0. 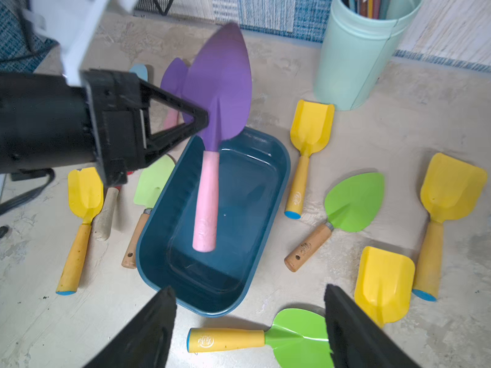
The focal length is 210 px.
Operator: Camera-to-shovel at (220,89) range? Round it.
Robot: 22 cm
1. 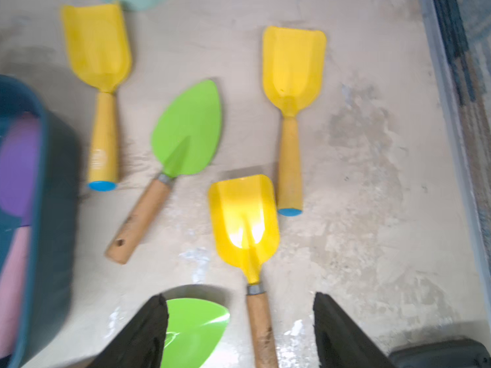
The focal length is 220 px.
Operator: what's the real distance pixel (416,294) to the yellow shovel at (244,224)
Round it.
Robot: 21 cm
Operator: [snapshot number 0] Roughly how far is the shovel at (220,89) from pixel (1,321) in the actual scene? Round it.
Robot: 50 cm
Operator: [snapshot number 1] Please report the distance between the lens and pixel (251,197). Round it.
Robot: 24 cm
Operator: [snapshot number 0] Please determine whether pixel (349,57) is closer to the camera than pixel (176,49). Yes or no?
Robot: yes
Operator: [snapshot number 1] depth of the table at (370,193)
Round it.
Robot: 27 cm
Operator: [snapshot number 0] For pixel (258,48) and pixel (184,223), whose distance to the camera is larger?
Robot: pixel (258,48)
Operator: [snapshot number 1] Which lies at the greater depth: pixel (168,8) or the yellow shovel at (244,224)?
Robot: pixel (168,8)
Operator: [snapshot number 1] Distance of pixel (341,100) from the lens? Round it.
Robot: 29 cm
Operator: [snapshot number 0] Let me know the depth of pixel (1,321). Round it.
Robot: 35 cm
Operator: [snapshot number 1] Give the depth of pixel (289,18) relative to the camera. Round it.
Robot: 30 cm
